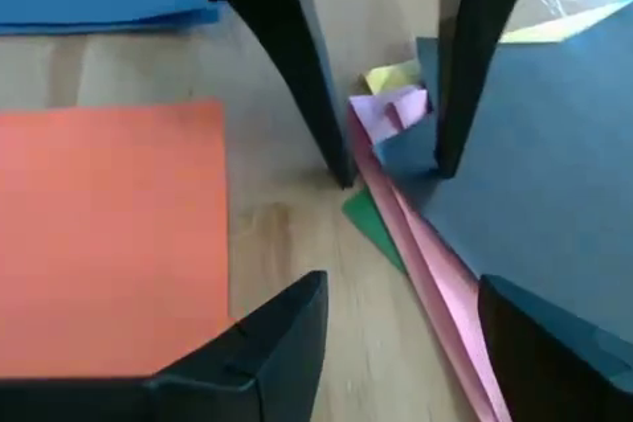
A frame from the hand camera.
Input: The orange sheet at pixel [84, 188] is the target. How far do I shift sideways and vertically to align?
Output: left by 4.3in / up by 0.5in
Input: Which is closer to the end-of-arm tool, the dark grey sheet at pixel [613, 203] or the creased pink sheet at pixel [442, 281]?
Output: the creased pink sheet
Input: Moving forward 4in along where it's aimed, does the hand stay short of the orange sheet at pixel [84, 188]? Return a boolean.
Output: false
